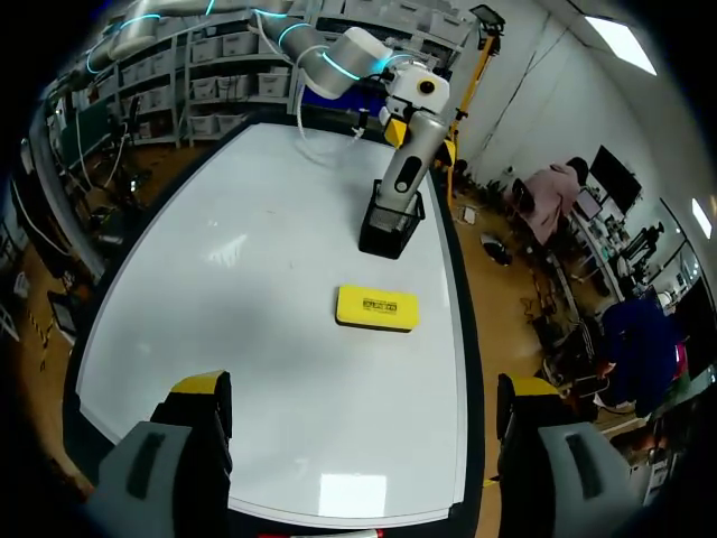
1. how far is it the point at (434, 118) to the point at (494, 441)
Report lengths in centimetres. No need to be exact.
146 centimetres
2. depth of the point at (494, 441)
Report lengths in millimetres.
921 millimetres
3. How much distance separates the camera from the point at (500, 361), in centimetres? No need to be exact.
125 centimetres
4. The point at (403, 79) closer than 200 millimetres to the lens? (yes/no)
No
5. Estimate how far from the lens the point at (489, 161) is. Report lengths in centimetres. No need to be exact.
228 centimetres
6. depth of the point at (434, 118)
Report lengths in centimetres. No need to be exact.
23 centimetres
